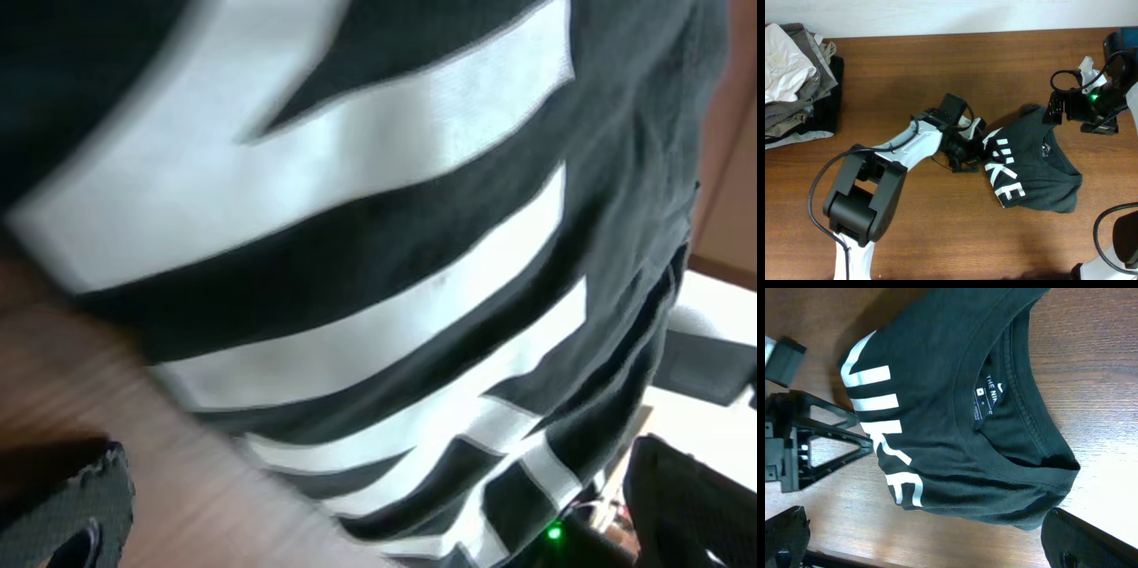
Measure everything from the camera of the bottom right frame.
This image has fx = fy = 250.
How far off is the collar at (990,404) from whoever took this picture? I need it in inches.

10.2 inches

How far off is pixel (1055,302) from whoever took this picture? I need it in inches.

9.7 inches

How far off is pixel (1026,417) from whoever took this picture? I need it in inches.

10.5 inches

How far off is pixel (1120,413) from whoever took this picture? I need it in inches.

10.4 inches

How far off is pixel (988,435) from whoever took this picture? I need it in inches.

10.8 inches

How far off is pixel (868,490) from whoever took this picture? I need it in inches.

14.8 inches

